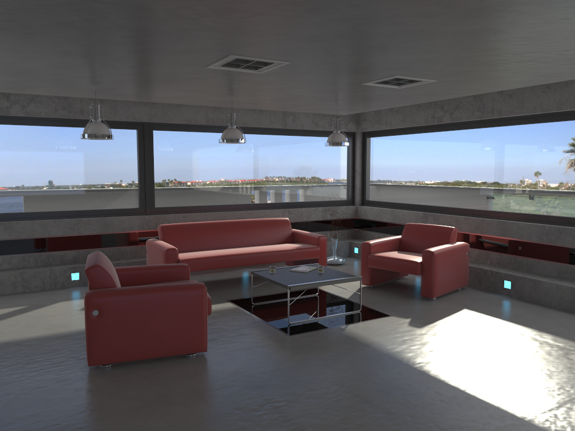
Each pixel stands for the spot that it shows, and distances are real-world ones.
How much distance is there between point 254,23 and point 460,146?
571 cm

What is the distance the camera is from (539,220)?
22.6 feet

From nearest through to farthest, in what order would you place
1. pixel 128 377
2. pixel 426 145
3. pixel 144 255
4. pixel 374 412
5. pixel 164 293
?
1. pixel 374 412
2. pixel 128 377
3. pixel 164 293
4. pixel 144 255
5. pixel 426 145

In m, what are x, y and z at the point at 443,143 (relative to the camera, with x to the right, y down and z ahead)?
(2.62, -1.21, 8.36)

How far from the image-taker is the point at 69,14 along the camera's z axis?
301 centimetres

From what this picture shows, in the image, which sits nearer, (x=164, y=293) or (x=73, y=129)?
(x=164, y=293)

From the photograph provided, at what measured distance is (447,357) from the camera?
4545 mm

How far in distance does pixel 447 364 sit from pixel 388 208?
5.35 meters

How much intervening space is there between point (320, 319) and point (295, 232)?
284cm

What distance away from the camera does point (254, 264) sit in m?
7.18

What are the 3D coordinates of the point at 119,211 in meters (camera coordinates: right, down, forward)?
(-2.67, -0.07, 7.91)

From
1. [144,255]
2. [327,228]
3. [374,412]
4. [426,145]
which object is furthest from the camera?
[327,228]

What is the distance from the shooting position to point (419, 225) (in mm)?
7499

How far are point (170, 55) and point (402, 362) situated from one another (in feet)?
10.8

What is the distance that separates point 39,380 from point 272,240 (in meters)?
4.63

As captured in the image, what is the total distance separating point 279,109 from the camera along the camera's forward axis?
7735mm

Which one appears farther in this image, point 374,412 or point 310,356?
point 310,356

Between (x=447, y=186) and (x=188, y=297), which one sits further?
(x=447, y=186)

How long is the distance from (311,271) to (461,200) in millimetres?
3246

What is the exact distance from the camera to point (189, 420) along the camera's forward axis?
340cm

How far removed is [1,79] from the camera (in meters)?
5.17

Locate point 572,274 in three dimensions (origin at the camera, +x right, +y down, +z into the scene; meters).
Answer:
(3.65, 0.76, 6.37)

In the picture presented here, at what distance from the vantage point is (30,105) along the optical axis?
7.09m
